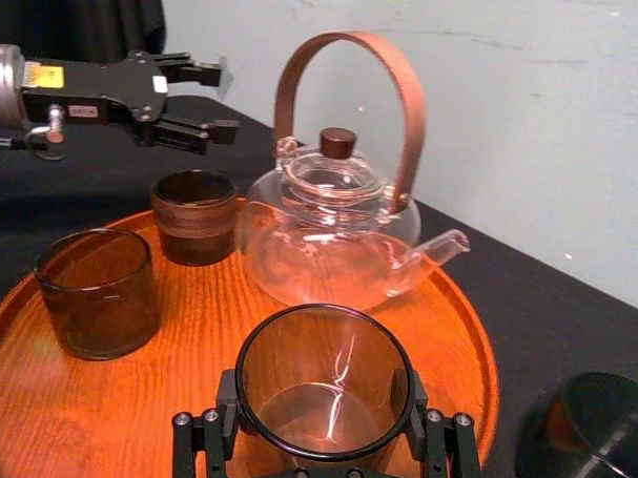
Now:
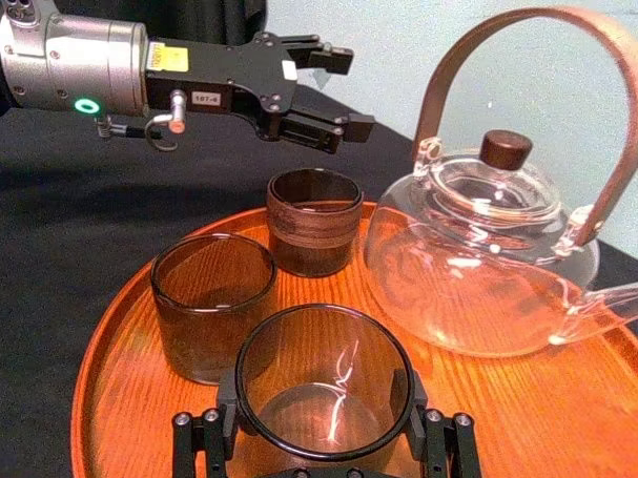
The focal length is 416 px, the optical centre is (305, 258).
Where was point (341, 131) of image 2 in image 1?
[207, 135]
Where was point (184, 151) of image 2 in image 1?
[80, 163]
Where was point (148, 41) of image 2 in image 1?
[23, 61]
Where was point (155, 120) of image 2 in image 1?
[33, 132]
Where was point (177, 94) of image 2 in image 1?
[53, 107]
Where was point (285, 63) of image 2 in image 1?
[156, 78]
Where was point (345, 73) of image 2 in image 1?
[216, 85]
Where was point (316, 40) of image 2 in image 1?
[188, 57]
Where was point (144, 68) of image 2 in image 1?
[19, 86]
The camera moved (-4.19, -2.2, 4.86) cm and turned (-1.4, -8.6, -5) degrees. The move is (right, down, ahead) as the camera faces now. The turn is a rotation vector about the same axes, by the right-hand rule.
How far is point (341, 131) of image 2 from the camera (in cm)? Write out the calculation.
In image 1: (207, 135)
Lens distortion: small
Corrected for the turn = (207, 135) rotated by (1.4, 8.6, 5) degrees = (282, 121)
Disparity in x = 282 − 341 = -59 px
Pixels from centre = 282 − 305 = -23 px
Depth = (focal length × move right − pixels from centre × move ahead) / disparity = (416 × (-4.19) − (-23) × 4.86) / (-59) = (-1743.04 − (-111.78)) / (-59) = -1631.26 / (-59) = 27.6 cm
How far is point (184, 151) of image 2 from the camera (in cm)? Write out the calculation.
In image 1: (80, 163)
Lens distortion: small
Corrected for the turn = (80, 163) rotated by (1.4, 8.6, 5) degrees = (163, 143)
Disparity in x = 163 − 184 = -21 px
Pixels from centre = 163 − 305 = -142 px
Depth = (focal length × move right − pixels from centre × move ahead) / disparity = (416 × (-4.19) − (-142) × 4.86) / (-21) = (-1743.04 − (-690.12)) / (-21) = -1052.92 / (-21) = 50.1 cm
